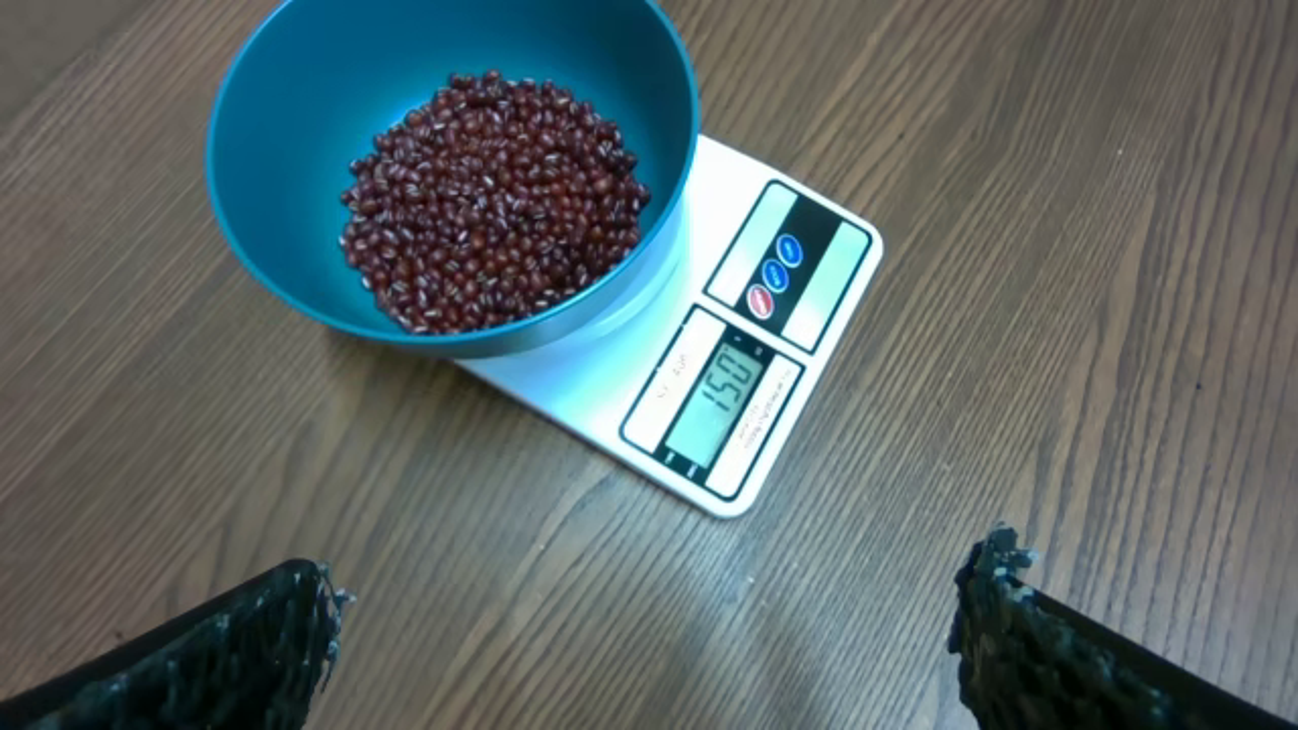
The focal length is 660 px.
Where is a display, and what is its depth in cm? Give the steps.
Pixel: (710, 414)
Opposite edges: (686, 456), (743, 353)
Size in the image = sqrt((743 - 686)**2 + (456 - 353)**2) = 118 px
Physical size ~ 5.1 cm
Distance from the camera = focal length * physical size / size in the image = 660 * 5.1 / 118 = 28.5 cm
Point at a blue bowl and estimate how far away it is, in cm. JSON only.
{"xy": [345, 61], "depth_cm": 26.3}
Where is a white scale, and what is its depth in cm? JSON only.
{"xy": [678, 382], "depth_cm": 27.7}
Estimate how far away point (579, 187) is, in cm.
26.6
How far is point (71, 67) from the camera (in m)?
0.362
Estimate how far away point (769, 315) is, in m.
0.288
